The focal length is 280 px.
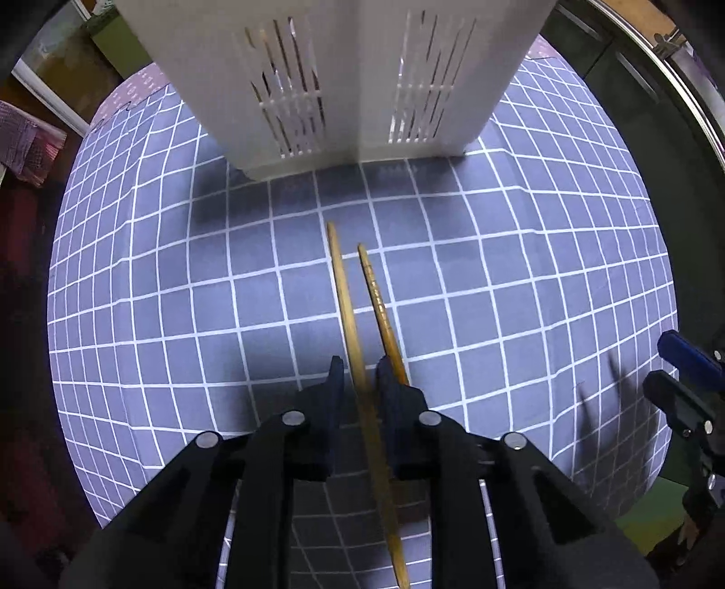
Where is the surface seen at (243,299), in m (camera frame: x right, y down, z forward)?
(-0.059, 0.001, 0.134)

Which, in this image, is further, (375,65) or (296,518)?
(296,518)

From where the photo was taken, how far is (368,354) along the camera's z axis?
0.426ft

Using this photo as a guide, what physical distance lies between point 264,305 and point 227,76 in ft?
0.344

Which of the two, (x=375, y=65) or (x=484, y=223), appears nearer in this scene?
(x=375, y=65)

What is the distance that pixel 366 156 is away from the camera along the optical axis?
5.36 inches

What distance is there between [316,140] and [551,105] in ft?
0.693

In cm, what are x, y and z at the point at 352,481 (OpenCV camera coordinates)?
(-0.3, 9.5, 12.1)

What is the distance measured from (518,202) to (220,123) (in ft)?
0.527

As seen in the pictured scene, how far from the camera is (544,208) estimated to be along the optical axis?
140mm

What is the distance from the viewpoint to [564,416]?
0.406 feet

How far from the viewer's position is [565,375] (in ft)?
0.417

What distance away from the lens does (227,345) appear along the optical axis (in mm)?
131

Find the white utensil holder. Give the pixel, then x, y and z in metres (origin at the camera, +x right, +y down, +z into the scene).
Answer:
(335, 82), at (-0.009, -0.079, 0.080)

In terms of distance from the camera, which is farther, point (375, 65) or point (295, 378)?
point (295, 378)

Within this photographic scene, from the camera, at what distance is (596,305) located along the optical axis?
132 millimetres

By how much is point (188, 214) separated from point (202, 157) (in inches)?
1.67

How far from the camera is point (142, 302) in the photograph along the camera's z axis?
0.134 m

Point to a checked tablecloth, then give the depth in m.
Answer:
(159, 281), 0.135 m
